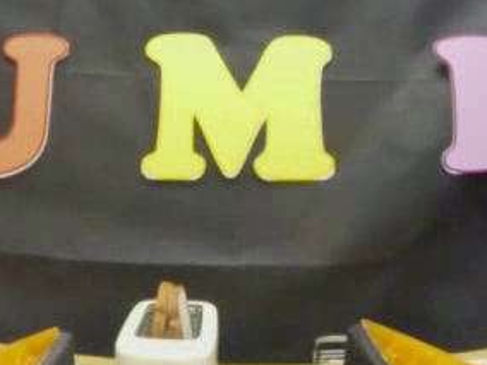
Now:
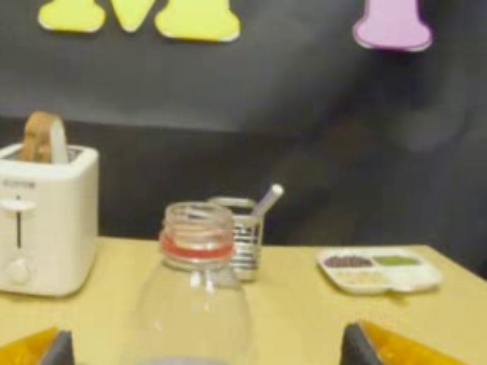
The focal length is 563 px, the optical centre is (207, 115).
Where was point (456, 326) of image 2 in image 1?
out of view
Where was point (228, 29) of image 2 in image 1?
[324, 169]
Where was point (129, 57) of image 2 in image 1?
[229, 199]
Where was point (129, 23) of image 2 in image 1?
[229, 169]
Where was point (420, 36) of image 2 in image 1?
out of view
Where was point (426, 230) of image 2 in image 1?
out of view
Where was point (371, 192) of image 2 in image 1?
[460, 303]
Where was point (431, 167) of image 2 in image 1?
out of view
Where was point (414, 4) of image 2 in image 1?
out of view
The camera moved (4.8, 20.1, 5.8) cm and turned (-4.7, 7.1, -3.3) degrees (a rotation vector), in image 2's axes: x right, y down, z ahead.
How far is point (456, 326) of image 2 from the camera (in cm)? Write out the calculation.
Same point in image 1: out of view, so can't triangulate
Depth ≈ 53.1 cm
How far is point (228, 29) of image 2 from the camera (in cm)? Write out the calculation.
Same point in image 1: (324, 169)
Lens distortion: too large to triangulate
Depth ≈ 95.4 cm
